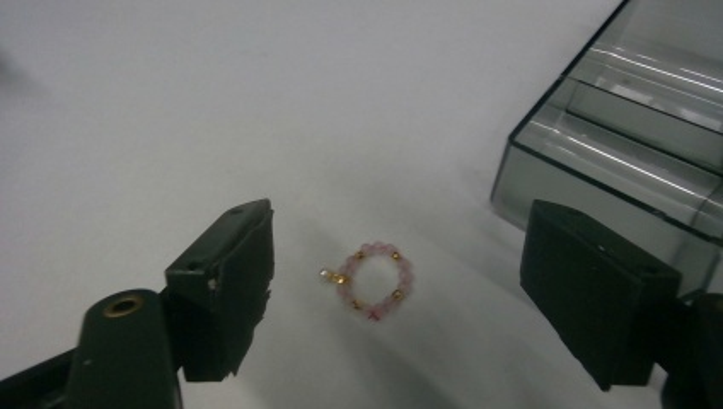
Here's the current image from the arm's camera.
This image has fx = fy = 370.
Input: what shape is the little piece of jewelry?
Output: a round ring
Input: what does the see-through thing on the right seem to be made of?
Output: clear plastic or acrylic
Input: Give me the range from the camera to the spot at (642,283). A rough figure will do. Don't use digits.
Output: Six centimetres
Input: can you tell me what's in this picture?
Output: two dark gripper fingers are open over a white surface with a small pink and gold beaded ring between them, and part of a transparent container is at the right.
